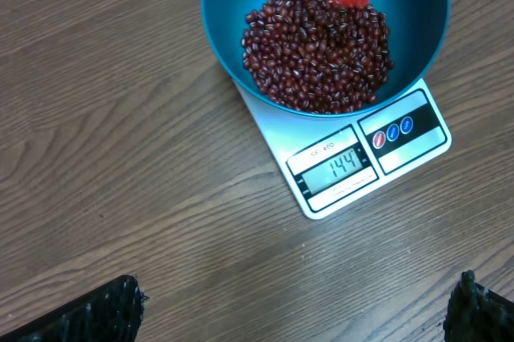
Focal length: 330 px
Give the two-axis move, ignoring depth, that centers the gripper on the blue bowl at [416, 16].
right 9.1 centimetres, up 7.7 centimetres
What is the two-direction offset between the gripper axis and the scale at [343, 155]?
right 3.8 centimetres, down 3.6 centimetres
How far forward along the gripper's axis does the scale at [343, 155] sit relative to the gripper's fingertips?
20.1 centimetres
